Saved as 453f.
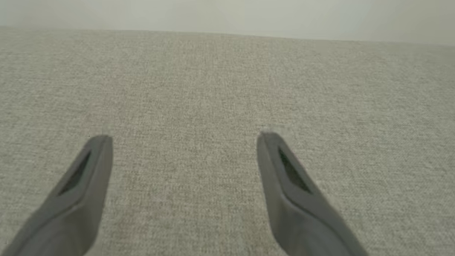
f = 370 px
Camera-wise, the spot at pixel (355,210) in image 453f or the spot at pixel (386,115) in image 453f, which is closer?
The spot at pixel (355,210) in image 453f is closest.
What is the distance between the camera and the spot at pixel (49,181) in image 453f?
Maybe 14.7 cm.
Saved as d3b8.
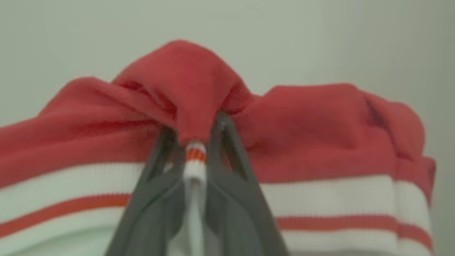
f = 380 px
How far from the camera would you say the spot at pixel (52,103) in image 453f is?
It's 19.2 cm away.
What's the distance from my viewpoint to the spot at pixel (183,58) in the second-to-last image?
About 25.7 cm from the camera.
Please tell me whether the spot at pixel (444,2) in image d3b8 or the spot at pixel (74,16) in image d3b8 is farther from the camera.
The farther one is the spot at pixel (444,2) in image d3b8.
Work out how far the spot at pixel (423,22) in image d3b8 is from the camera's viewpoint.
Maybe 71.9 cm.
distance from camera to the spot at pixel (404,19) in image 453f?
The spot at pixel (404,19) in image 453f sits about 47.2 cm away.
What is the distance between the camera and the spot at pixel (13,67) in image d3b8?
35.7 cm, roughly.
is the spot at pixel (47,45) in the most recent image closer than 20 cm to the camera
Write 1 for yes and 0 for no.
0
